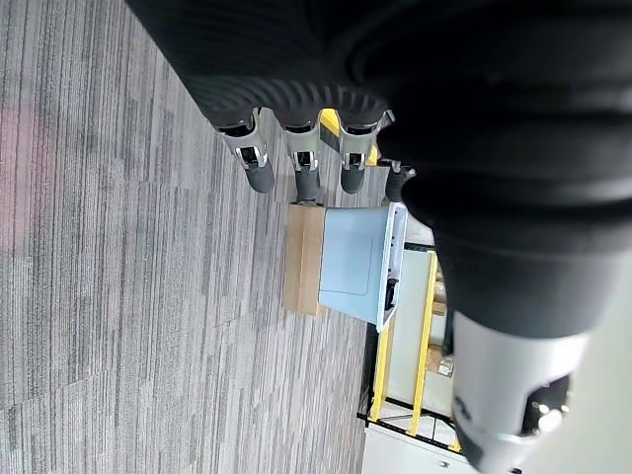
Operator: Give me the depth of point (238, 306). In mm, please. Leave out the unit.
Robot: 934
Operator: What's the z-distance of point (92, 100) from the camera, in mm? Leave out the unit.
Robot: 498
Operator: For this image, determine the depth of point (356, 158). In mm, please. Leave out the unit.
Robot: 159
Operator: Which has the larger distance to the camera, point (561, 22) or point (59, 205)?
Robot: point (59, 205)
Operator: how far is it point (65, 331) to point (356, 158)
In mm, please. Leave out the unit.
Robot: 621
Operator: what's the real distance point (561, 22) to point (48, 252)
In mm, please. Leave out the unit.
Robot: 649
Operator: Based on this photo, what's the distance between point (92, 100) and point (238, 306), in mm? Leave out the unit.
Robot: 607
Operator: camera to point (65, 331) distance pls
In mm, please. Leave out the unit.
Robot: 534
